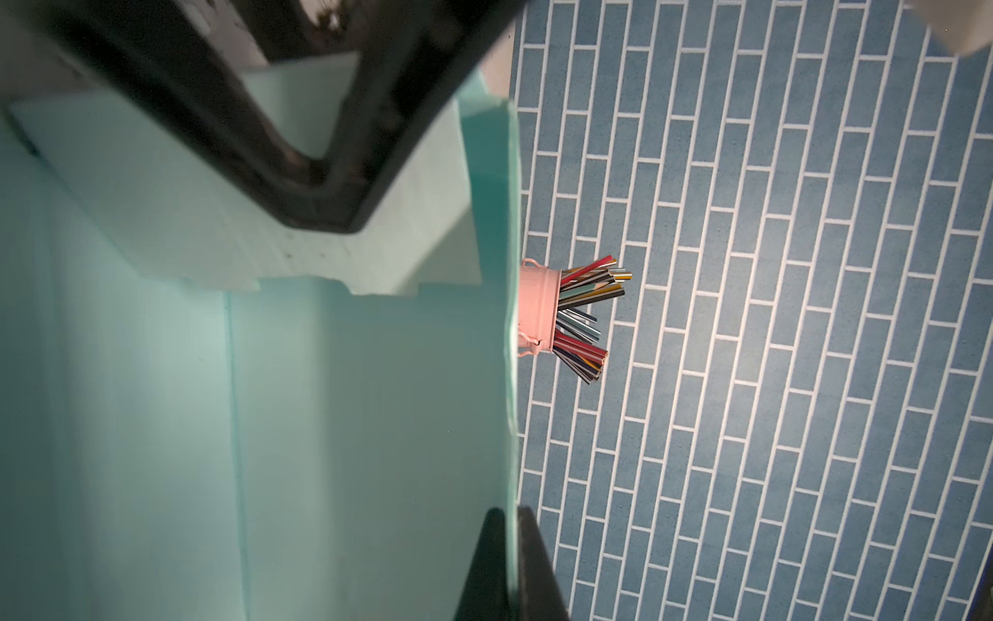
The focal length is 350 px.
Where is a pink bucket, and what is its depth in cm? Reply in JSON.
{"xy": [539, 279], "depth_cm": 38.0}
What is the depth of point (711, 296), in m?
0.571
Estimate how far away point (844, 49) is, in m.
0.508
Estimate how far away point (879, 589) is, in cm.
58.1
